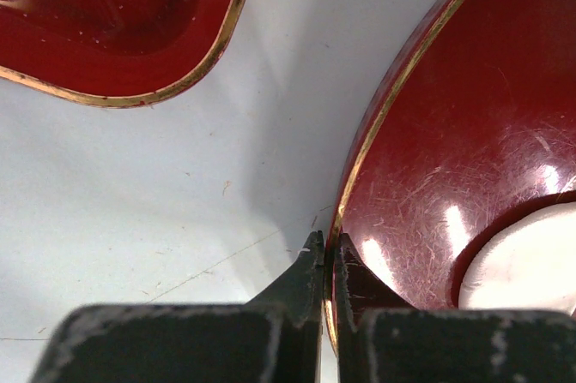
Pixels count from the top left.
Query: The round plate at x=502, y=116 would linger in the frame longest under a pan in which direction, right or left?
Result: right
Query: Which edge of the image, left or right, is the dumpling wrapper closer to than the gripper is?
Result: right
